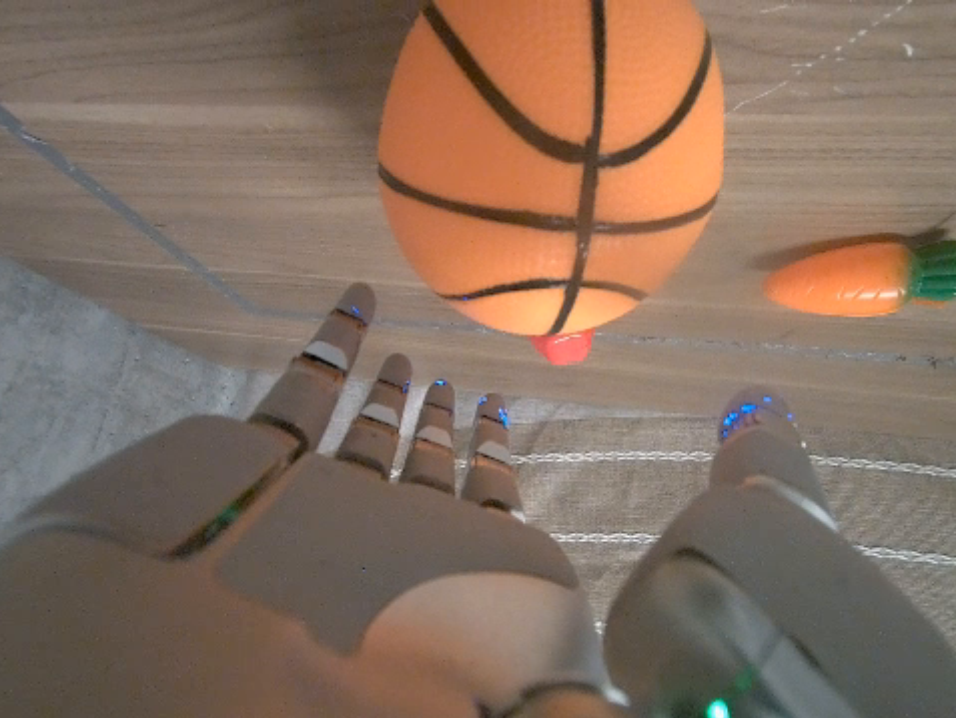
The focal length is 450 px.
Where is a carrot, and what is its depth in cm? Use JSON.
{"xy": [864, 279], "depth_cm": 26.8}
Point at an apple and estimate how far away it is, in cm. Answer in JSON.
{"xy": [568, 349], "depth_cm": 33.7}
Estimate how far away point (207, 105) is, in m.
0.234
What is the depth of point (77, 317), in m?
0.516
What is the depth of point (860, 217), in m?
0.248
